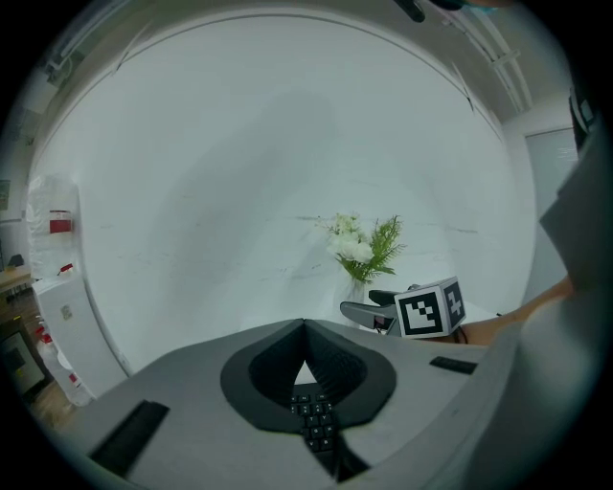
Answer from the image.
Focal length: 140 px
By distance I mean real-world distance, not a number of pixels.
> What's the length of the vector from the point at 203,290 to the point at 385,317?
About 483 millimetres
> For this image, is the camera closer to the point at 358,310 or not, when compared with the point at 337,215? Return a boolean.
True
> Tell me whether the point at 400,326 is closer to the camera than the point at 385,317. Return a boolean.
True
